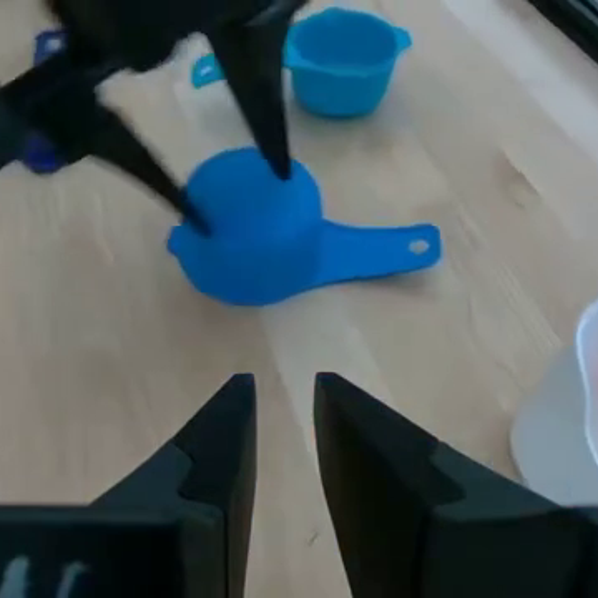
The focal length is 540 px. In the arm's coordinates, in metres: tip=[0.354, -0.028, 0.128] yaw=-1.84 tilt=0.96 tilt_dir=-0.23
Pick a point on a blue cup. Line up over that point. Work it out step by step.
Blue cup: pixel (248, 246)
Where the gripper would land: (275, 534)
Gap right in the image ≈ -0.007 m
Gap up in the image ≈ 0.113 m
Image right, in the arm's axes = (cos(yaw), sin(yaw)) = (cos(-1.84), sin(-1.84)) = (-0.266, -0.964)
Image up, in the arm's axes = (-sin(yaw), cos(yaw)) = (0.964, -0.266)
Move = gap right · image right + gap up · image up = -0.007 · (-0.266, -0.964) + 0.113 · (0.964, -0.266) = (0.111, -0.023) m
New position = tip + move = (0.354, -0.028) + (0.111, -0.023) = (0.465, -0.051) m
Distance to move = √(0.111² + (-0.023)²) = 0.113 m
Lined up before the move (within 0.02 m)? 0.113 ≥ 0.02, so no
